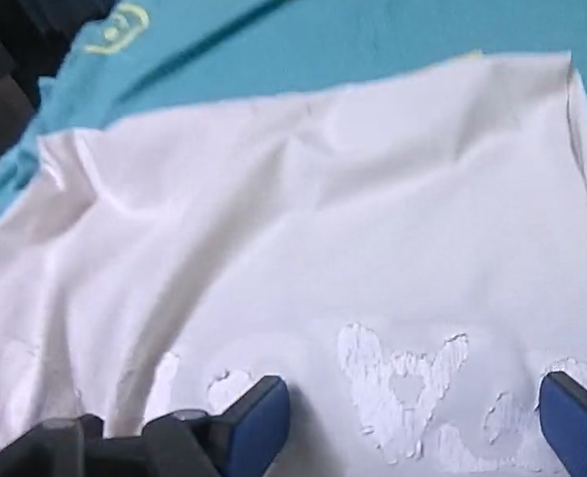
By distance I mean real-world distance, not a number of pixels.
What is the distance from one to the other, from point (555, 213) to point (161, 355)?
13.7 cm

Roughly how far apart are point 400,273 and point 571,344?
5.8 centimetres

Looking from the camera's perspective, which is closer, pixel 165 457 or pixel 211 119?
pixel 165 457

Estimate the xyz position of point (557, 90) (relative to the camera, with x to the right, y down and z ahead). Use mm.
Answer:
(101, -59, 214)

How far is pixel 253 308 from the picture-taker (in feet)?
0.65

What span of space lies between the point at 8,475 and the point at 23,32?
0.94m

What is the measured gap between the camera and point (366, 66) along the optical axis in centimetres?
32.6

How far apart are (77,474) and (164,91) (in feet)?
1.12

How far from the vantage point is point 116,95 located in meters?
0.40

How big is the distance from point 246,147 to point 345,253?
6.9 cm

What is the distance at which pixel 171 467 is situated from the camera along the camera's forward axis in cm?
8.2

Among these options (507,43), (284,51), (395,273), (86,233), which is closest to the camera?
(395,273)

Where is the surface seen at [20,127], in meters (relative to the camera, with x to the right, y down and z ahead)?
(-0.692, -0.270, 1.375)

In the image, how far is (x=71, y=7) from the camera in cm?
109.3

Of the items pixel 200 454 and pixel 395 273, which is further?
pixel 395 273

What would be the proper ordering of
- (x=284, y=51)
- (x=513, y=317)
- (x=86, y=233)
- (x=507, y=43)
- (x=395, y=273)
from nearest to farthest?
1. (x=513, y=317)
2. (x=395, y=273)
3. (x=86, y=233)
4. (x=507, y=43)
5. (x=284, y=51)

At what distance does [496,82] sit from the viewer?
0.712 feet

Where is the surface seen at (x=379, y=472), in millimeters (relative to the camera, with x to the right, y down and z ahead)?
(19, 57, 138)

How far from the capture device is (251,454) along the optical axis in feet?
0.37

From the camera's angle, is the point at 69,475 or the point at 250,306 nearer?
the point at 69,475

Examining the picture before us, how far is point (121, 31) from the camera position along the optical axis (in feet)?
1.55

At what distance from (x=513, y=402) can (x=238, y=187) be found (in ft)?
0.43

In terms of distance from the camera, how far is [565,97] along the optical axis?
21.2 centimetres
